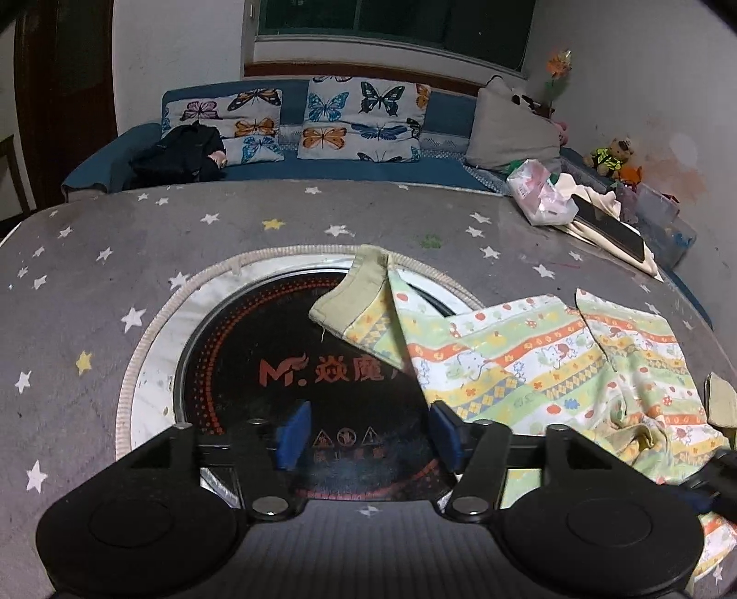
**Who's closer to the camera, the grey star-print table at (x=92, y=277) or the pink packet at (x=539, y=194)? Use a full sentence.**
Between the grey star-print table at (x=92, y=277) and the pink packet at (x=539, y=194), the lens is nearest to the grey star-print table.

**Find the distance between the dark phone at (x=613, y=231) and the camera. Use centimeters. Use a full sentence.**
Seen from the camera, the dark phone at (x=613, y=231) lies at a depth of 46.3 cm.

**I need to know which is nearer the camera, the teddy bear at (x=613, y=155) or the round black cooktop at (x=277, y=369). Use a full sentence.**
From the camera's viewpoint, the closer of the teddy bear at (x=613, y=155) and the round black cooktop at (x=277, y=369) is the round black cooktop.

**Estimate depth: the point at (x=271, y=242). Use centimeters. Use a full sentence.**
In this image, the depth of the point at (x=271, y=242) is roughly 34.5 cm.

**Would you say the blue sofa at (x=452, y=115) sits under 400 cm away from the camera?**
yes

